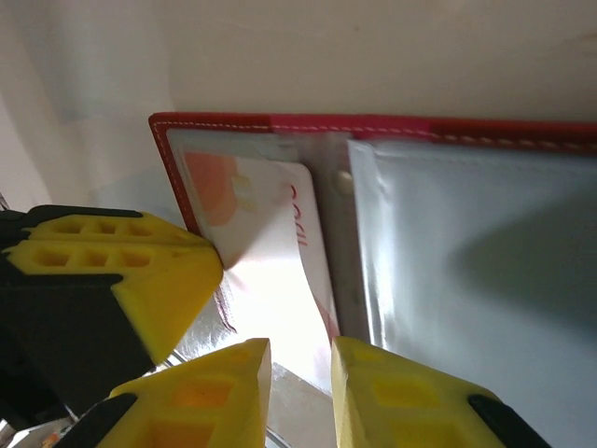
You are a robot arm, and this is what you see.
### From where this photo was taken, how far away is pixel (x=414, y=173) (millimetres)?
The camera is 75 millimetres from pixel (x=414, y=173).

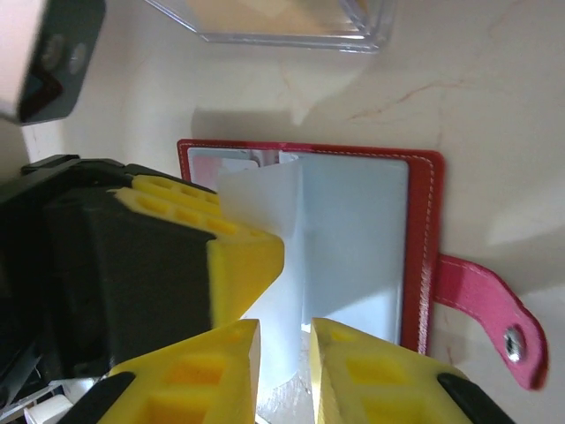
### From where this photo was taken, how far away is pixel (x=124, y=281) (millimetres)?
The camera is 103 millimetres from pixel (x=124, y=281).

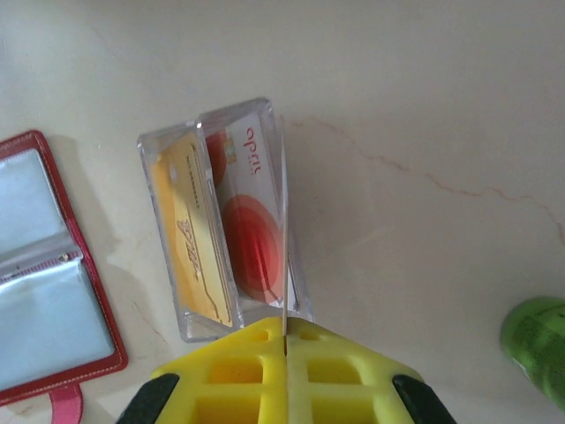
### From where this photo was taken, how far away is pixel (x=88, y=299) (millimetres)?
The camera is 211 millimetres from pixel (x=88, y=299).

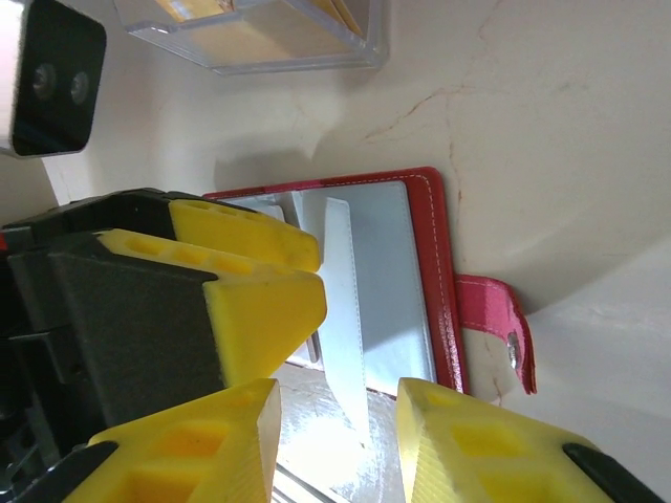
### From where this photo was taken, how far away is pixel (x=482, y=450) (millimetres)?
The camera is 72 millimetres from pixel (x=482, y=450).

